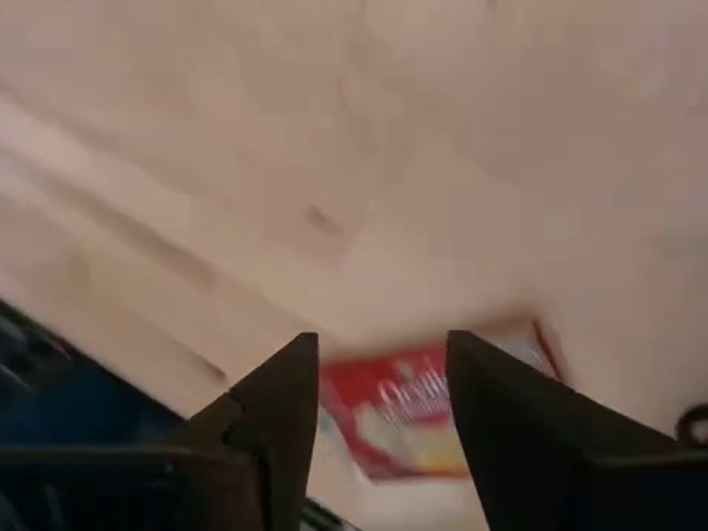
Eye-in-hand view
Operator: What is the two-direction offset between the gripper axis and the popcorn bag seen at (382, 391)?
Options: 1.9cm right / 11.7cm down | 1.9cm right / 11.7cm up
Robot: 1.9cm right / 11.7cm down
Operator: how much further forward from the fingertips to the popcorn bag seen at (382, 391)
Options: 15.2cm | 7.2cm
Robot: 15.2cm
